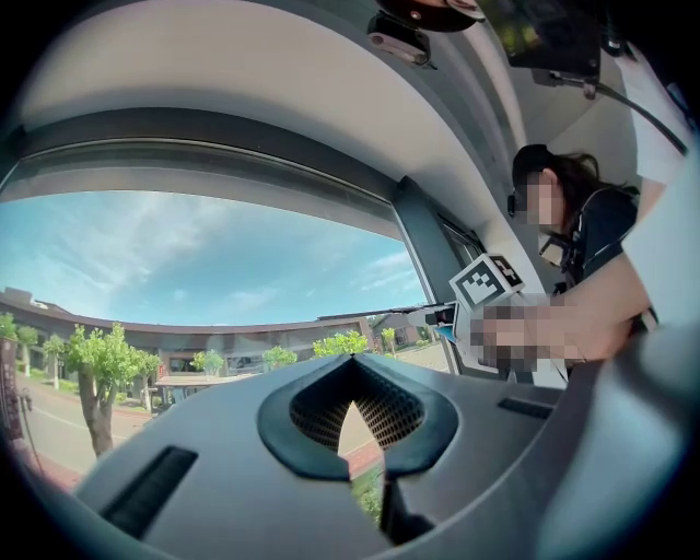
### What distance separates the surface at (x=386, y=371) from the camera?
Approximately 0.079m.

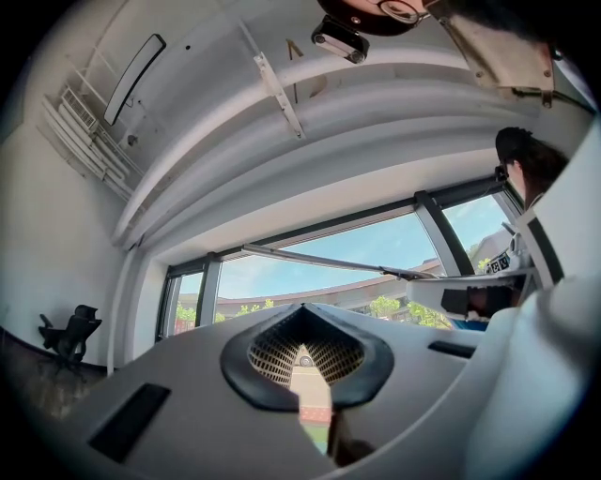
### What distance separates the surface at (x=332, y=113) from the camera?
Approximately 0.507m.

